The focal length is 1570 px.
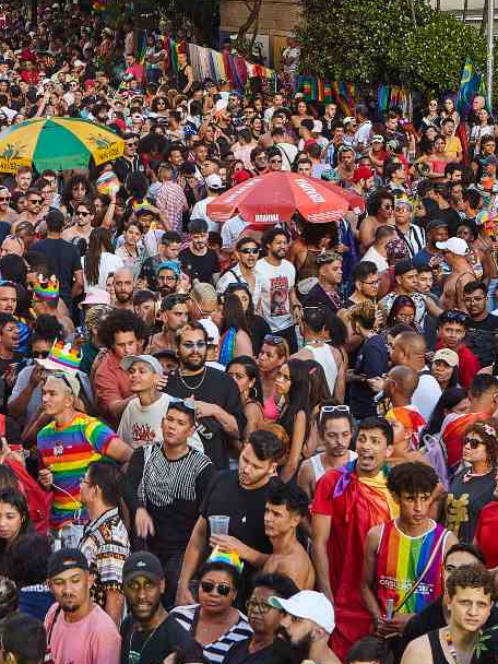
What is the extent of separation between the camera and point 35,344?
967cm

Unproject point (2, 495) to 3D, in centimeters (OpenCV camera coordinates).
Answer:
(-112, 74, 715)

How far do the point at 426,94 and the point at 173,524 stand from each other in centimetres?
1810

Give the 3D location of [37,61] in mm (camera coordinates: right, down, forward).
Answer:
(-4524, -5785, 33522)

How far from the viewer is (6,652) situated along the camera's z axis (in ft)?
18.5

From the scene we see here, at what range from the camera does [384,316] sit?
34.9 ft

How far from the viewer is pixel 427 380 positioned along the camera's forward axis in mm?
9073

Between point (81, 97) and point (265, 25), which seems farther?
point (265, 25)

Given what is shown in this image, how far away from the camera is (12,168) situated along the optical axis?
14622 mm

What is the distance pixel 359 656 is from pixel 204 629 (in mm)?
1069

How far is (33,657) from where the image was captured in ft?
18.3

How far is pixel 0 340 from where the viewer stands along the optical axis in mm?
9788

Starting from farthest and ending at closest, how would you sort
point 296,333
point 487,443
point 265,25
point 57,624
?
point 265,25, point 296,333, point 487,443, point 57,624

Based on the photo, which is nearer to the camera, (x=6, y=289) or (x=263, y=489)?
(x=263, y=489)

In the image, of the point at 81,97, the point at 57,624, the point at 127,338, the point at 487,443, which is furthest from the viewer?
the point at 81,97

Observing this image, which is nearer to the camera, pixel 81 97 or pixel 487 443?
pixel 487 443

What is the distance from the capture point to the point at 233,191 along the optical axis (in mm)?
12726

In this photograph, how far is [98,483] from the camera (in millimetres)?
7165

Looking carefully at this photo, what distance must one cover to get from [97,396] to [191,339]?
96 centimetres

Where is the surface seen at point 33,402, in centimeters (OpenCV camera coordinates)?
(-122, 40, 890)

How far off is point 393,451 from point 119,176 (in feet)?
27.1

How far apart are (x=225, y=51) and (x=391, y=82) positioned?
15.8ft

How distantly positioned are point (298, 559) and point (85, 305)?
15.2 feet
